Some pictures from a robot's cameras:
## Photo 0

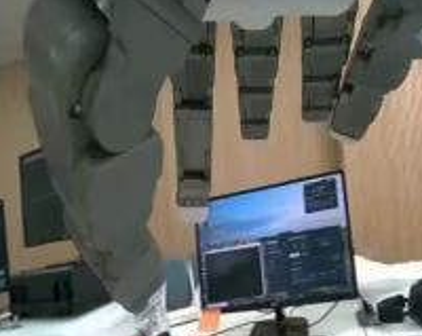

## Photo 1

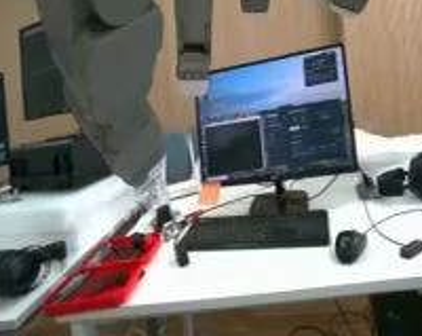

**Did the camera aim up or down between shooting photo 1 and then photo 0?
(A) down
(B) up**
B

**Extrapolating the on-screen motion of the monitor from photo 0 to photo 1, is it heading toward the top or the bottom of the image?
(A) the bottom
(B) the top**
B

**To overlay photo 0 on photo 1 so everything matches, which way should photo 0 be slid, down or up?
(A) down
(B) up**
B

